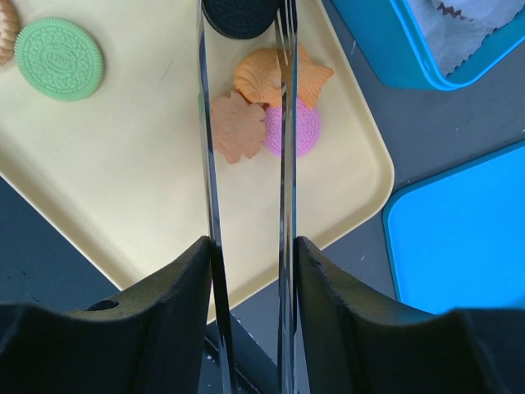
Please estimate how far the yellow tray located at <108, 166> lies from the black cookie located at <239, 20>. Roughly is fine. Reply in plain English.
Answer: 12 centimeters or so.
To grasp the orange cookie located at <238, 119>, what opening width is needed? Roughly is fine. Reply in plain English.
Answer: Something like 3 centimeters.
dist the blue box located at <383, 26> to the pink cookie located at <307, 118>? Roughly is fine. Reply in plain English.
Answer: Around 7 centimeters.
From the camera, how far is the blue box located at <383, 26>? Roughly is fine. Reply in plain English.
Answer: 18 centimeters, roughly.
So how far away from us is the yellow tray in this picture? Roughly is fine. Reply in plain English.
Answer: Maybe 21 centimeters.
